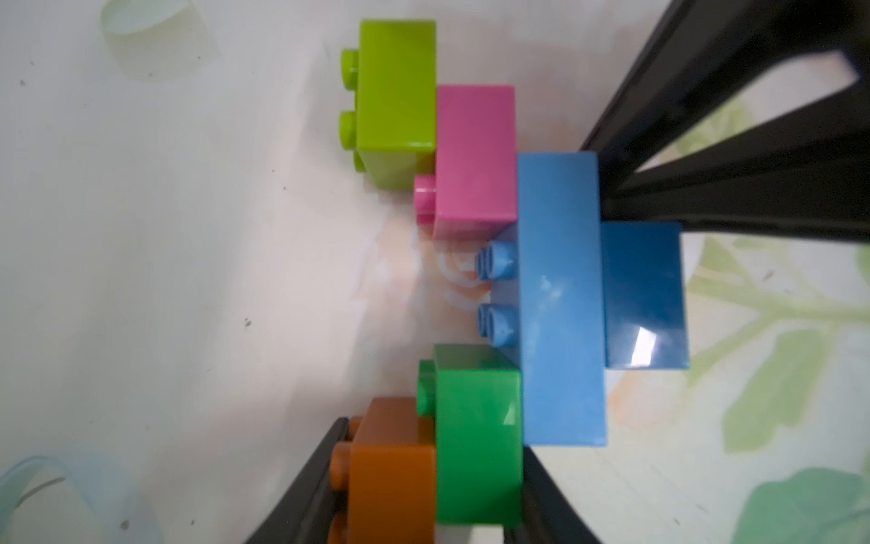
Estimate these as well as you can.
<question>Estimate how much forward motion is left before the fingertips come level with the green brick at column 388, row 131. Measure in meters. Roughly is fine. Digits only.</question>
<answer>0.03</answer>
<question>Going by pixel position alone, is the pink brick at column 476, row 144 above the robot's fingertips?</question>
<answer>Yes</answer>
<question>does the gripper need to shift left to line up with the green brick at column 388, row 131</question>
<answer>Yes</answer>
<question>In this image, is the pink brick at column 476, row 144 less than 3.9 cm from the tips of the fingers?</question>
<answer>No</answer>
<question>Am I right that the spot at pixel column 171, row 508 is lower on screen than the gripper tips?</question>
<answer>Yes</answer>
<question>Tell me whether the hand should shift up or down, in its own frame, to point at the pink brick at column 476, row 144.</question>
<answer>up</answer>
